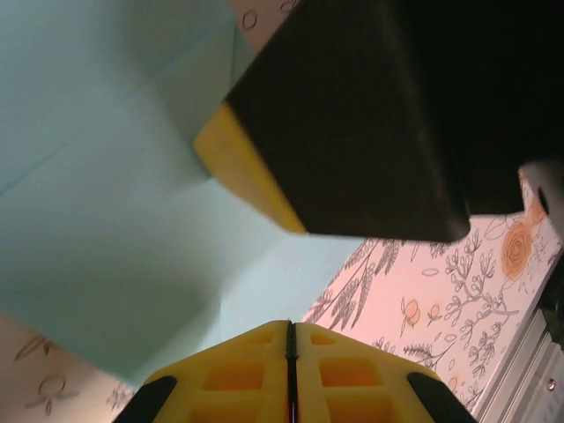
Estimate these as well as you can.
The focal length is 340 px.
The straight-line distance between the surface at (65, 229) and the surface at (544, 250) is 29.2 cm.
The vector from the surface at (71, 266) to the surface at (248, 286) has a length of 5.3 cm.
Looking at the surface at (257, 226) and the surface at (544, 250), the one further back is the surface at (544, 250).
